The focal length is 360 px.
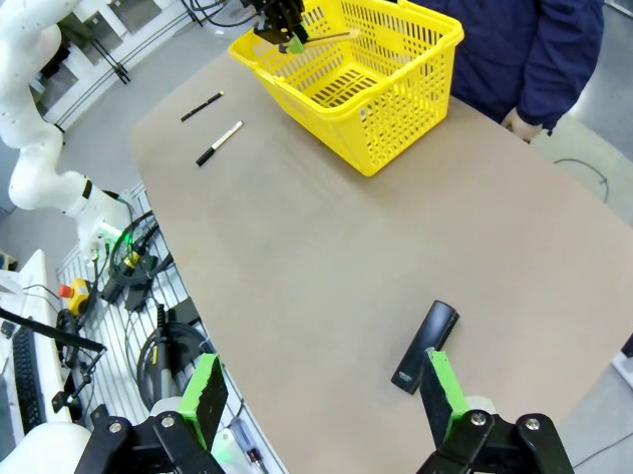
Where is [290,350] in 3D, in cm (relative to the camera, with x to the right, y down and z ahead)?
(-3.7, 16.0, 49.8)

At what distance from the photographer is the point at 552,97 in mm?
549

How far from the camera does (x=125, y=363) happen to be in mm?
766

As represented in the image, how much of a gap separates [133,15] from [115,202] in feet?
11.848

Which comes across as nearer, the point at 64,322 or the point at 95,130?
the point at 64,322

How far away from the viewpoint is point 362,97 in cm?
40.9

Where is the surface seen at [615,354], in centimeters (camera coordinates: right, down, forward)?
(38.7, 14.8, 33.8)

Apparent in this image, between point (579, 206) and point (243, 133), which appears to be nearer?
point (579, 206)

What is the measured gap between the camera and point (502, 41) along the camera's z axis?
1.798ft

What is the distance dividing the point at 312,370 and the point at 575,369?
0.352m

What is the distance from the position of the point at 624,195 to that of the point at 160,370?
1888 mm

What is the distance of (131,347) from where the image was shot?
0.782 meters

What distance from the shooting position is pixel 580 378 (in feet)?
1.133

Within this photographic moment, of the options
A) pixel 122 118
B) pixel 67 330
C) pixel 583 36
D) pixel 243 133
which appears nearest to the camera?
pixel 583 36

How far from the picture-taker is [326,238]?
564 millimetres

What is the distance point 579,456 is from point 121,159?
3440 mm

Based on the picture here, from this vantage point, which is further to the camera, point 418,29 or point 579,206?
point 418,29

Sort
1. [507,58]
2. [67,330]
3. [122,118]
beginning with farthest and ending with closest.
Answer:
[122,118] > [67,330] > [507,58]

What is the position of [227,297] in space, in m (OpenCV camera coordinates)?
(-0.145, 0.097, 0.575)

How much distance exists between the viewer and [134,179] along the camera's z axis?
8.137 ft

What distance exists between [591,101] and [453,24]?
1.758 m

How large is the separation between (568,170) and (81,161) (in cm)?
388.3

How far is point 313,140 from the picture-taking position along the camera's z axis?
0.674m
